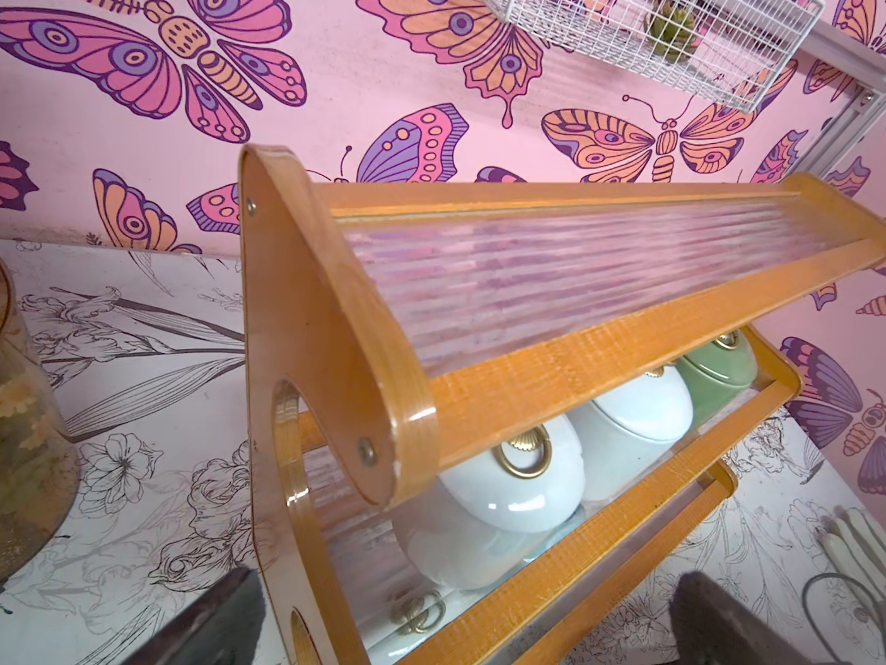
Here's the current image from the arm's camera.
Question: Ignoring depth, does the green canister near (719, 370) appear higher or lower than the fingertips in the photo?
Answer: Higher.

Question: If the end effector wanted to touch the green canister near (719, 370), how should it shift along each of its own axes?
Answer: Right by 16.2 cm / down by 4.5 cm / forward by 17.9 cm.

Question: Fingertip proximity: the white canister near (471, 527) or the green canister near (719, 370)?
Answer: The white canister.

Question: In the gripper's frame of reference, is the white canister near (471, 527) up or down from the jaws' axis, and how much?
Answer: Down by 4.4 cm.

